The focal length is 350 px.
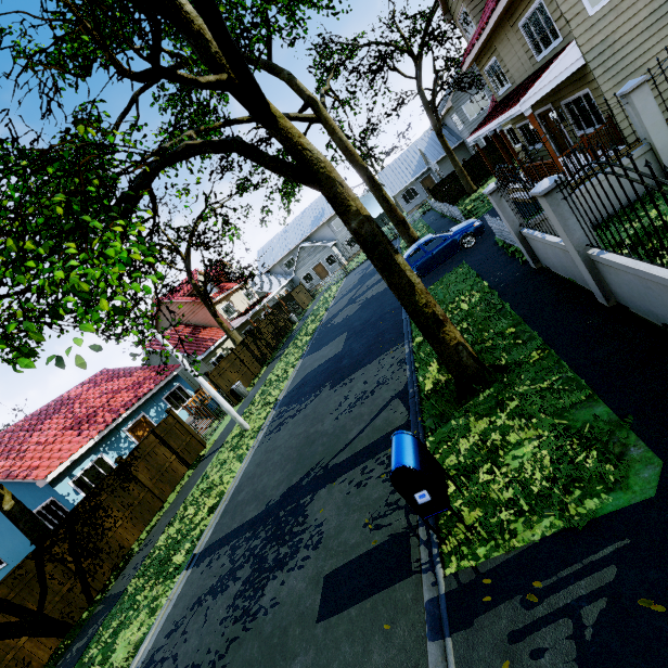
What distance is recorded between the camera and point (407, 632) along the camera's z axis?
13.6 feet

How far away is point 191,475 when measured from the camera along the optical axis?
15033mm

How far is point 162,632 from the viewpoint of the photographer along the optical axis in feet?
24.5

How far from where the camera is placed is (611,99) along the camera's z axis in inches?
404

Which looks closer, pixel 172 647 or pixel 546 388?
pixel 546 388

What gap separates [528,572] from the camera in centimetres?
373

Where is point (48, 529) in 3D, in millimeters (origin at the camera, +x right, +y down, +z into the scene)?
(-9456, 6478, 11666)

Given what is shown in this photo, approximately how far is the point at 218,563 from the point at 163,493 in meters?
7.59

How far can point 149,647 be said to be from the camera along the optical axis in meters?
7.35

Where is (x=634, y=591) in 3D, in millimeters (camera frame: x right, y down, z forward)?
(2635, 2251, 3030)

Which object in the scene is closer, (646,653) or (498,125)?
(646,653)

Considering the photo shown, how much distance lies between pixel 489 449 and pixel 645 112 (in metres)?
8.32

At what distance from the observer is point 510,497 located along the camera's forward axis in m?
4.56

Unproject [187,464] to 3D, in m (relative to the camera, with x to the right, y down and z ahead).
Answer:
(-6.68, 5.95, 15.95)

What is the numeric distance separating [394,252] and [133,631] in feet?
33.4

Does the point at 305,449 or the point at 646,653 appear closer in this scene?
the point at 646,653

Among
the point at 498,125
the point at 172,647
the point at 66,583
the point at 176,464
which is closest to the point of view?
the point at 172,647

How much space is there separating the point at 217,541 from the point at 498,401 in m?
7.79

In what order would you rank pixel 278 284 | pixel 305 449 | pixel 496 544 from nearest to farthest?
pixel 496 544
pixel 305 449
pixel 278 284

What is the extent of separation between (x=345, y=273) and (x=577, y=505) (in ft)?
118

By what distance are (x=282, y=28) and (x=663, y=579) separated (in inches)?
796

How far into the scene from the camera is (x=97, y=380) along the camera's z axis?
23.8 metres

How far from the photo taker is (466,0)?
14.0 m
